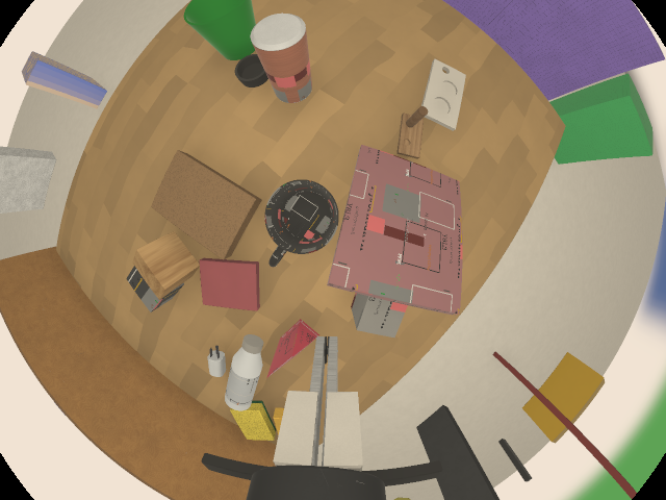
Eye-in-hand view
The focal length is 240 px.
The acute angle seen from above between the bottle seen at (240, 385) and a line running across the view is 69°.
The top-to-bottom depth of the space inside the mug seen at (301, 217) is 75 mm.
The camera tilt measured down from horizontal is 80°.
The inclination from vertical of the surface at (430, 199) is 59°.
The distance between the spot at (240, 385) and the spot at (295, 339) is 132 mm.
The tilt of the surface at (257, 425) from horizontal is 0°.
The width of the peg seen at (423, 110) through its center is 12 mm.
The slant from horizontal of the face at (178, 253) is 70°.
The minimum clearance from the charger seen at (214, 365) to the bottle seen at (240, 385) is 10 mm.
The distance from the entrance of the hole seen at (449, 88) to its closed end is 4 mm.
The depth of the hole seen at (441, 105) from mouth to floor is 5 mm.
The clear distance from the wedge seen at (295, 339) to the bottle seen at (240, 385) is 21 mm.
